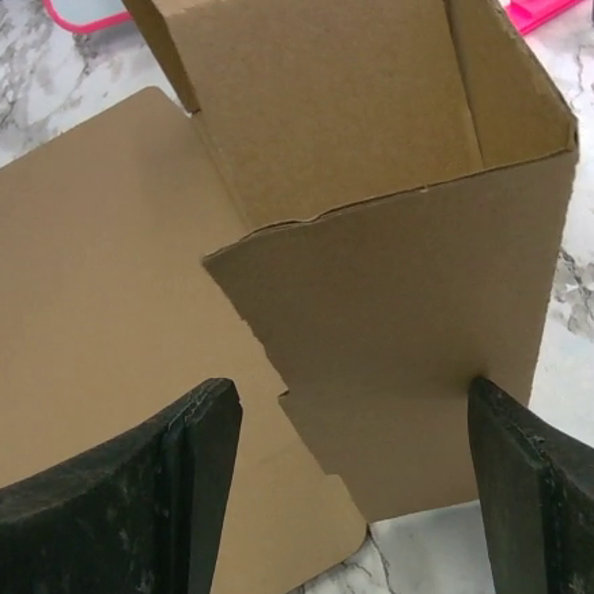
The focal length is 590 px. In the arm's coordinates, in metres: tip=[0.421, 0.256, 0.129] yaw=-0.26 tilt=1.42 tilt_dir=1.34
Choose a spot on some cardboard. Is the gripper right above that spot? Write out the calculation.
Cardboard: at (298, 245)
Where the gripper would land: (351, 391)
Error right in the picture ≈ 0.005 m, ignoring height (the point only appears left of the landing spot because of the viewpoint)
Error up in the picture ≈ 0.000 m
Picture right, in the arm's axes = (cos(yaw), sin(yaw)) = (cos(-0.26), sin(-0.26)) = (0.966, -0.257)
Picture up, in the arm's axes = (-sin(yaw), cos(yaw)) = (0.257, 0.966)
Move = error right × picture right + error up × picture up = 0.005 × (0.966, -0.257) + 0.000 × (0.257, 0.966) = (0.005, -0.001) m
New position = tip + move = (0.421, 0.256) + (0.005, -0.001) = (0.426, 0.255) m
Length of the move = √(0.005² + (-0.001)²) = 0.005 m
Lined up (within 0.02 m)? 0.005 < 0.02, so yes
